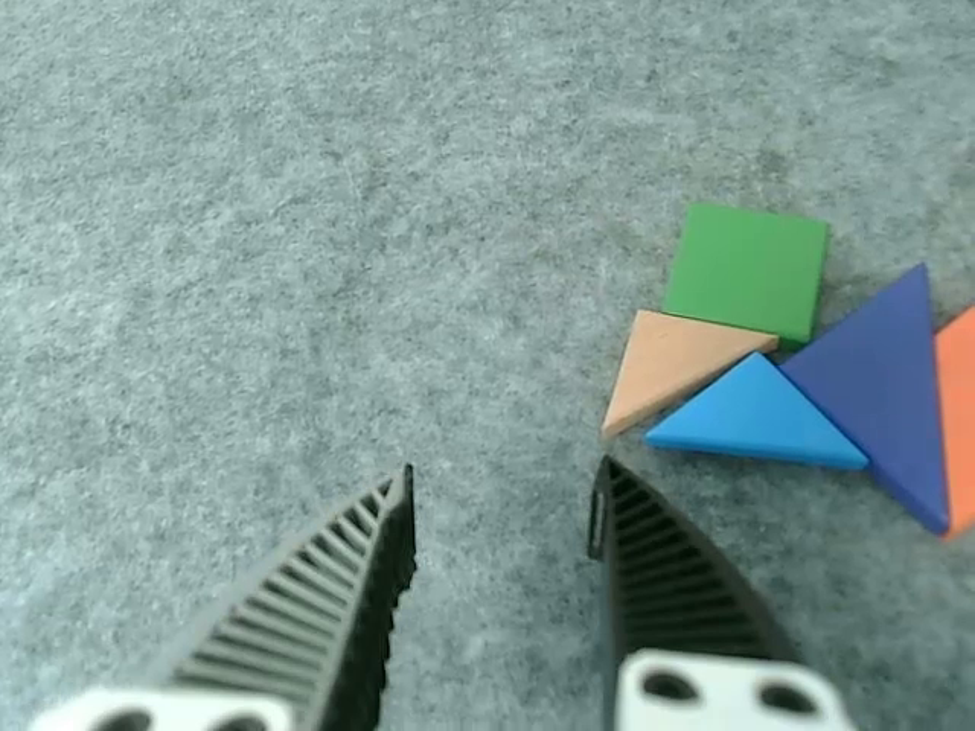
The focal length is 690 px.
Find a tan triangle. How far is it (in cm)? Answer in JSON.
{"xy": [671, 367], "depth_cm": 16.1}
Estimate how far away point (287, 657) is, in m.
0.082
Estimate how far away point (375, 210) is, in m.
0.209
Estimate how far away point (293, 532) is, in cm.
17.4
